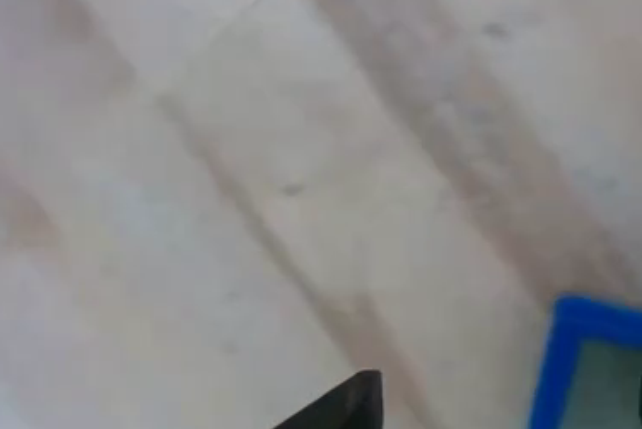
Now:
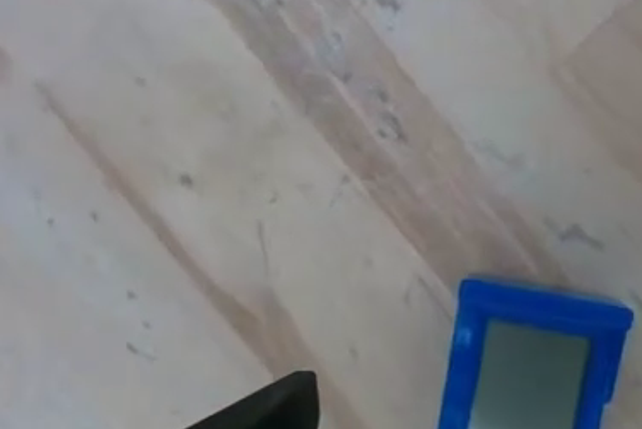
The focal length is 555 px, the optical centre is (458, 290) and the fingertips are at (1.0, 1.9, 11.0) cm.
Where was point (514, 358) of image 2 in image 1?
[604, 374]
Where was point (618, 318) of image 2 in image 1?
out of view
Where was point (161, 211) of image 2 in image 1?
[268, 219]
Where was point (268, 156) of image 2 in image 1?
[373, 172]
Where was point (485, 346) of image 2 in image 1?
[578, 362]
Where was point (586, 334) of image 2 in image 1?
out of view
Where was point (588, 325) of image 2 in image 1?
out of view
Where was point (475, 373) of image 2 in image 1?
[567, 387]
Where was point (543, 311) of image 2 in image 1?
[635, 330]
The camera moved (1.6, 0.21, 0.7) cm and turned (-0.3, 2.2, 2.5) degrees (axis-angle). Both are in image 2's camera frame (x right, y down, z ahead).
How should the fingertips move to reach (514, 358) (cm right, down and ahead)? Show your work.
Match in image 1: (604, 374)
Lens distortion: small
Corrected for the turn = (604, 374) rotated by (0.3, -2.2, -2.5) degrees = (585, 364)
Shift in x = 585 - 514 = 71 px
Pixels from centre = 585 - 458 = 127 px
Depth = (focal length * move right - pixels from centre * move ahead) / shift = (555 * 1.6 - 127 * 0.7) / 71 = (888 - 88.9) / 71 = 799.1 / 71 = 11.3 cm
Right of the camera = (x - centre x) * depth / focal length = (514 - 458) * 11.3 / 555 = 1.1 cm
Down from the camera = (y - centre y) * depth / focal length = (358 - 290) * 11.3 / 555 = 1.4 cm
Offset = (right, down, depth) - fingertips = (1.1, 1.4, 11.3) - (1.0, 1.9, 11.0) = (0.1, -0.5, 0.3) cm
Between the fingers? maybe
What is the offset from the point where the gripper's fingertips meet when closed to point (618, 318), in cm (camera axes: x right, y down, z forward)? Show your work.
Match in image 1: out of view, so can't triangulate
Depth by eye ≈ 10.9 cm
Right of the camera = (x - centre x) * depth / focal length = (618 - 458) * 10.9 / 555 = 3.1 cm
Down from the camera = (y - centre y) * depth / focal length = (318 - 290) * 10.9 / 555 = 0.5 cm
Offset = (right, down, depth) - fingertips = (3.1, 0.5, 10.9) - (1.0, 1.9, 11.0) = (2.1, -1.4, -0.1) cm
Between the fingers? maybe
